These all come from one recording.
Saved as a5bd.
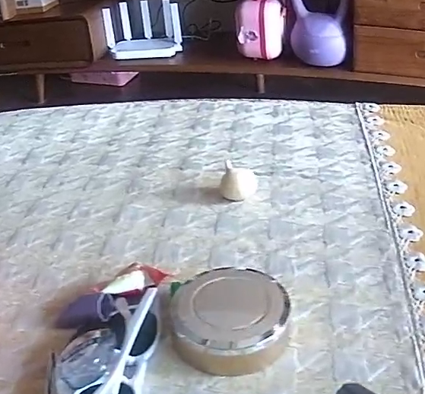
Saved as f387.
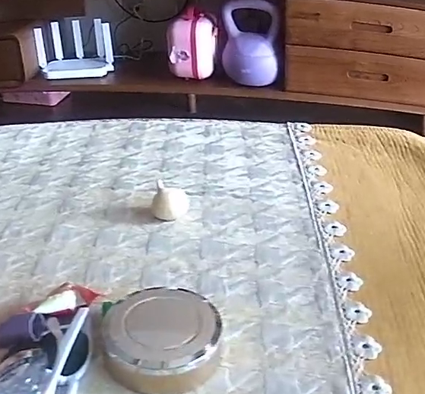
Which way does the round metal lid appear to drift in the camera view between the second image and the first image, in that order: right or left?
right
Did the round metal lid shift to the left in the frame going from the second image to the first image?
no
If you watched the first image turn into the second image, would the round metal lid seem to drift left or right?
left
